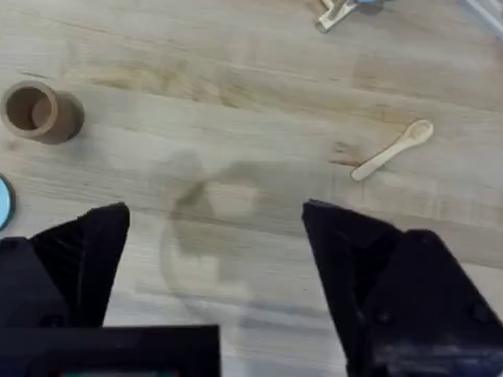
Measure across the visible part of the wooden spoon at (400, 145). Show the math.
True span: about 11.0 cm
Edges: (355, 180), (431, 123)
Apparent span = sqrt((431 - 355)^2 + (180 - 123)^2) = 95 px
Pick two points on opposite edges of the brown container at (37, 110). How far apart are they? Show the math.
True span: about 5.4 cm
Edges: (33, 138), (47, 86)
Apparent span = sqrt((47 - 33)^2 + (138 - 86)^2) = 54 px
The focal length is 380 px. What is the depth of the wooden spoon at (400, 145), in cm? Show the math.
Distance = focal length * true span / apparent span = 380 * 11.0 / 95 = 44.0 cm
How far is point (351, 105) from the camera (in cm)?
44.6
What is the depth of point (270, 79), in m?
0.444
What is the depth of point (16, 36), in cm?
43.8
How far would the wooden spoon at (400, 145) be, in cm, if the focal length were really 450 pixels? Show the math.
Distance = focal length * true span / apparent span = 450 * 11.0 / 95 = 52.1 cm
